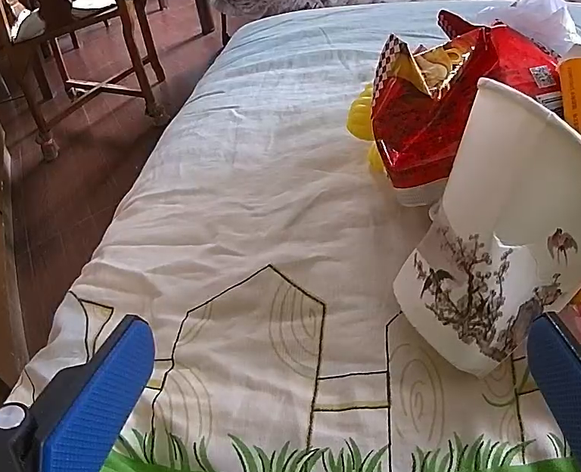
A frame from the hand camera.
The distance from the camera to the bed seen at <264, 203> comes out to 24.0 cm.
Looking through the camera, the red snack bag seen at <438, 104> is about 16.8 cm away.
Relative to the paper cup seen at <500, 247>, the surface at <315, 262> is further back by 7.1 cm.
The z-distance from the camera to the surface at <114, 124> is 150.5 cm.
The range from the camera to the surface at <219, 257> is 21.4 cm.
The straight-line distance between the red snack bag seen at <438, 104> and the paper cup seen at <500, 247> is 6.6 cm.
The camera sees the surface at <460, 319> at a depth of 14.2 cm.
As the crow flies, the surface at <216, 227> to the bed seen at <264, 203> is 2.8 cm.
